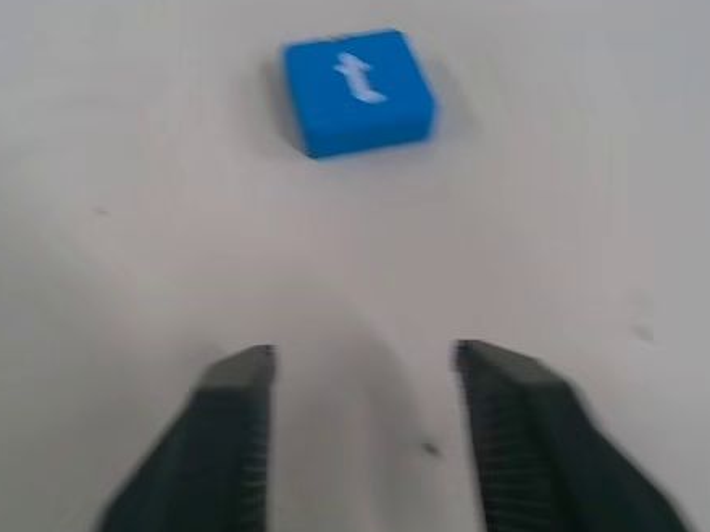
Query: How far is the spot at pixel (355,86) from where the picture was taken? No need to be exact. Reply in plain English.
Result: The camera is 0.15 m from the spot at pixel (355,86).
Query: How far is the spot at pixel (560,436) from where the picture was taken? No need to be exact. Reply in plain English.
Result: 0.07 m from the camera.
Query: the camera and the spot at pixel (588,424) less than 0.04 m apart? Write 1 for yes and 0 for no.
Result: 0
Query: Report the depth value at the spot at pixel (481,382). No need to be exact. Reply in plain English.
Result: I'd say 0.09 m.
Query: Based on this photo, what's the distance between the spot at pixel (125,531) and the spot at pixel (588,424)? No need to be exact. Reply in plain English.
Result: roughly 0.05 m
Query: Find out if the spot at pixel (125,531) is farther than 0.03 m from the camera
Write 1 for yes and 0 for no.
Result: 1
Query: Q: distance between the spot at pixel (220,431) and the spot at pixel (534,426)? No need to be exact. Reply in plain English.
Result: It comes to 0.04 m.
